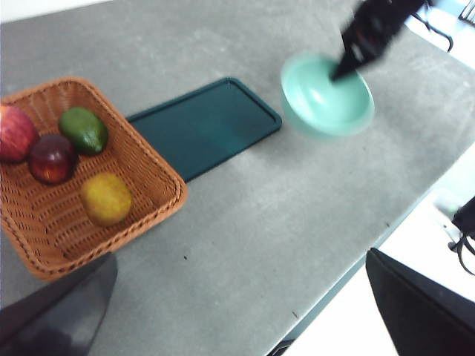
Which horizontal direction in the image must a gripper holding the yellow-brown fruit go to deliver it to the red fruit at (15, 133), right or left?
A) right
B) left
B
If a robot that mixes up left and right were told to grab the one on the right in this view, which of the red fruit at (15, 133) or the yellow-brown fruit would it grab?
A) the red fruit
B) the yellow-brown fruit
A
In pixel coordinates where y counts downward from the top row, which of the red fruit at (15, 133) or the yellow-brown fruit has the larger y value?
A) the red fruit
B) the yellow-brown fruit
B
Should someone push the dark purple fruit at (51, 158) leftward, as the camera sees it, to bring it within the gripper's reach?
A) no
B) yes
A
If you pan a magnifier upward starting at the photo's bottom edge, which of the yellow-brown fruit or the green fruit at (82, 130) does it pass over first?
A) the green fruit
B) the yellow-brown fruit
B
